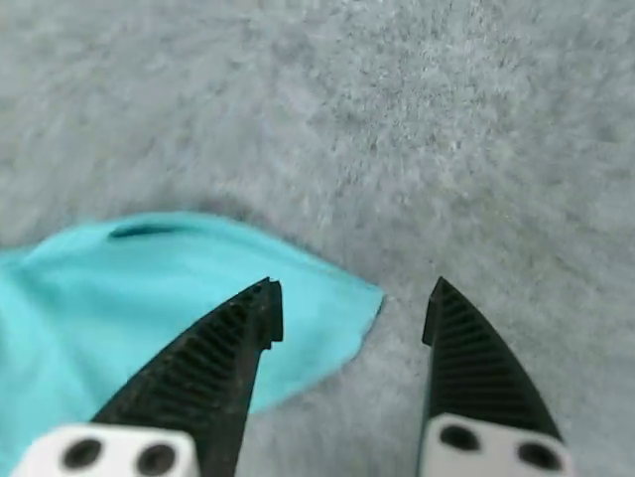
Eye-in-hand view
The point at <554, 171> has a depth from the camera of 7.2 in.
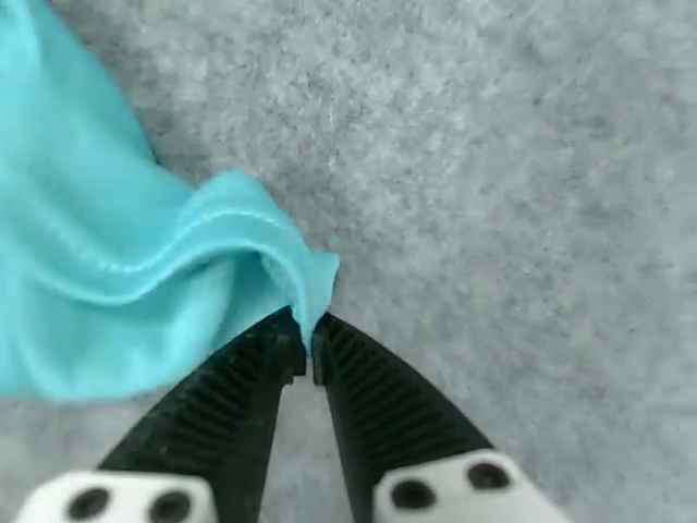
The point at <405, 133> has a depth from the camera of 5.4 in.
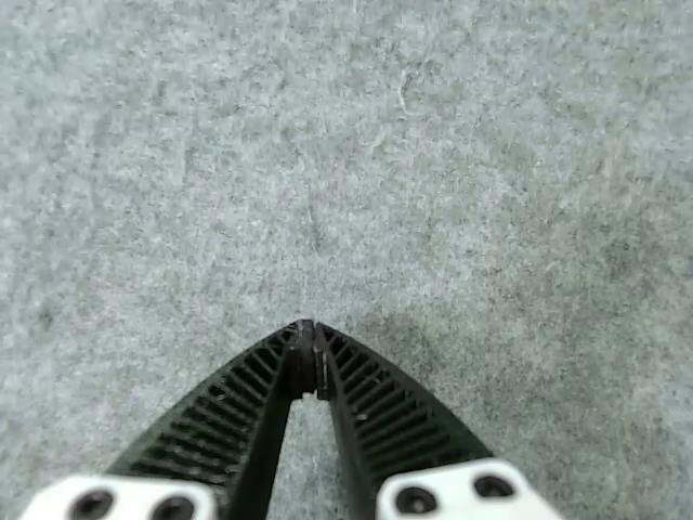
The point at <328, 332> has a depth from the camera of 4.9 in.
